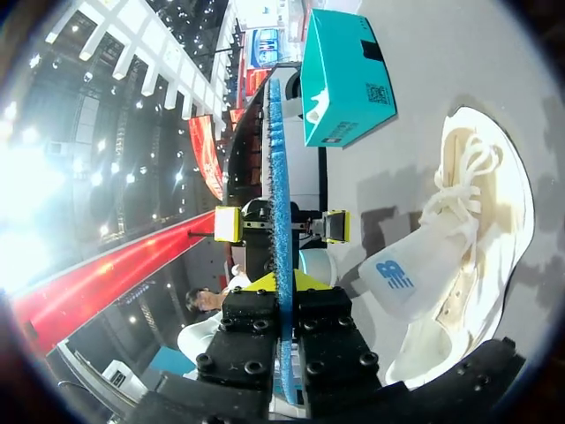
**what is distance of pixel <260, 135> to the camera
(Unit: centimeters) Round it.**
Seen from the camera, pixel <260, 135> lies at a depth of 261 centimeters.

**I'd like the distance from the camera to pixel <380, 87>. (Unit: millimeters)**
Pixel <380, 87> appears at a camera distance of 274 millimeters.

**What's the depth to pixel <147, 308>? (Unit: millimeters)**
Relative to the camera, pixel <147, 308> sits at a depth of 3693 millimeters.

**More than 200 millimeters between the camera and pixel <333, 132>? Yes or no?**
Yes

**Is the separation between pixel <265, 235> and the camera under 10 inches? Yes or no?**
Yes

